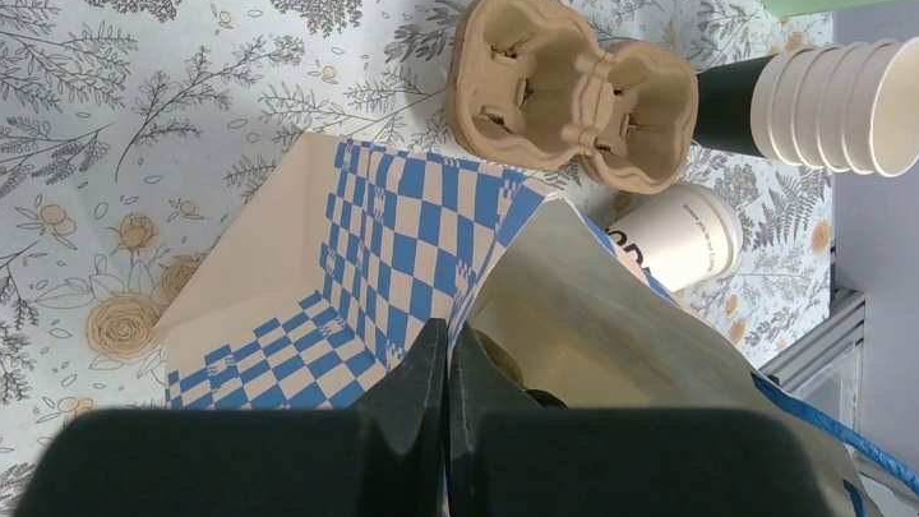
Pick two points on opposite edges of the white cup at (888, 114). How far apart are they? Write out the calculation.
Physical size: about 8.1 cm
Edge pixels: (875, 171), (907, 39)
Apparent size = sqrt((907 - 875)^2 + (171 - 39)^2) = 136 px
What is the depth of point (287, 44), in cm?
32.5
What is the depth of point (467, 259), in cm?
15.4
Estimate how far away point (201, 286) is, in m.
0.320
